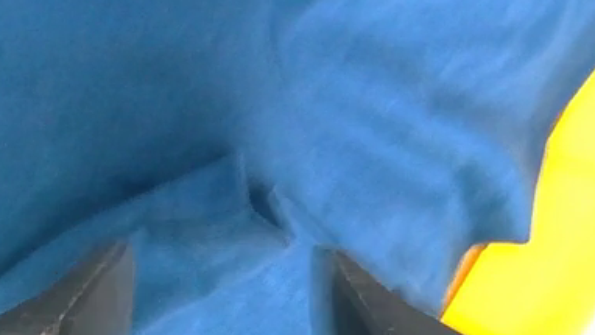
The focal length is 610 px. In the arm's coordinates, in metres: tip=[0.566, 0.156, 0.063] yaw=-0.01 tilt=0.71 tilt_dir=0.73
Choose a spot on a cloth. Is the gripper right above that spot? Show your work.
Cloth: at (11, 24)
Where the gripper would land: (169, 215)
Offset right in the image ~ -0.035 m
Offset up in the image ~ 0.054 m
Image right, in the arm's axes = (cos(yaw), sin(yaw)) = (cos(-0.01), sin(-0.01)) = (1.000, -0.010)
Image up, in the arm's axes = (-sin(yaw), cos(yaw)) = (0.010, 1.000)
Move = offset right * image right + offset up * image up = -0.035 * (1.000, -0.010) + 0.054 * (0.010, 1.000) = (-0.034, 0.054) m
Target = tip + move = (0.566, 0.156) + (-0.034, 0.054) = (0.532, 0.210) m
Length of the move = sqrt((-0.034)**2 + 0.054**2) = 0.064 m
Lined up (within 0.02 m)? 0.064 >= 0.02, so no
